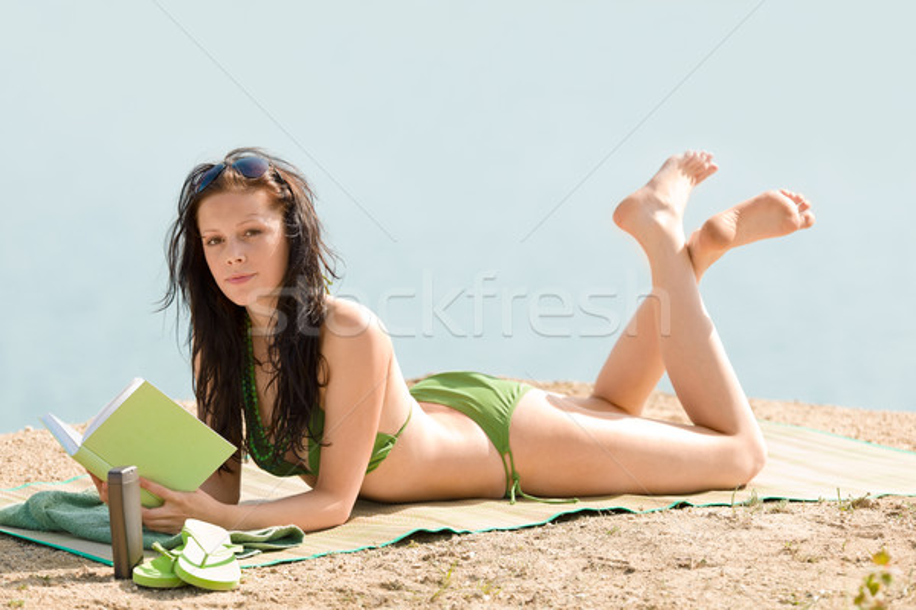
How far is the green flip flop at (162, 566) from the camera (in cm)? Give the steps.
Edges: (133, 582), (184, 582)
Real size parallel to the image plane ≈ 14.3 cm
Size in pixels = 184 - 133 = 51 px
Focal length ≈ 2060 px
Depth = focal length · real size / size in pixels = 2060 · 14.3 / 51 = 577.6 cm
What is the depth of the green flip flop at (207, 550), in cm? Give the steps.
Edges: (207, 522), (207, 590)
Real size parallel to the image plane ≈ 19.2 cm
Size in pixels = 590 - 522 = 68 px
Depth = focal length · real size / size in pixels = 2060 · 19.2 / 68 = 581.6 cm
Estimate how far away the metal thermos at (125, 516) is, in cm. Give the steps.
Edges: (121, 467), (130, 579)
Real size parallel to the image plane ≈ 31.1 cm
Size in pixels = √((130 - 121)² + (579 - 467)²) = 112 px
Depth = focal length · real size / size in pixels = 2060 · 31.1 / 112 = 572.0 cm
